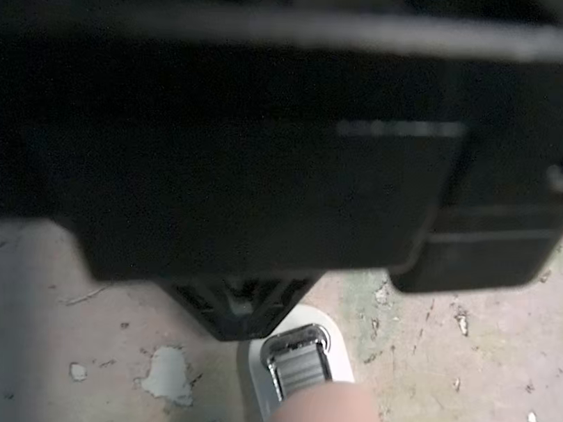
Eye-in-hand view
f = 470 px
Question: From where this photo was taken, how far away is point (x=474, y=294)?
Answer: About 13.7 cm.

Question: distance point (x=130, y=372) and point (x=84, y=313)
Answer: About 2.0 cm.

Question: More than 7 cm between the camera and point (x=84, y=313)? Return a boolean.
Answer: True

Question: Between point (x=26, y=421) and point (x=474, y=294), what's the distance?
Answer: About 13.3 cm.

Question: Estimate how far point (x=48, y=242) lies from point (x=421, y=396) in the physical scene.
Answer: About 11.6 cm.

